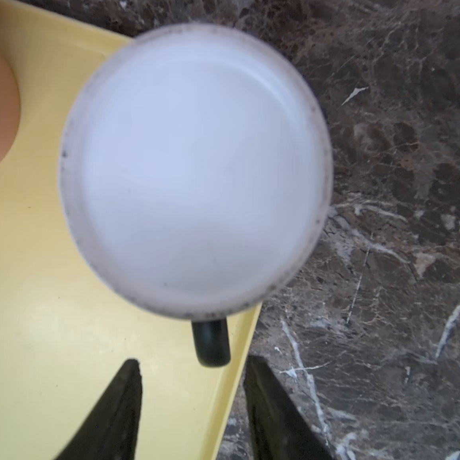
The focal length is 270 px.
Q1. I'm curious how wide the mug at (x=195, y=155) is. Give it in inches. No need to be exact. Just the number.
A1. 3

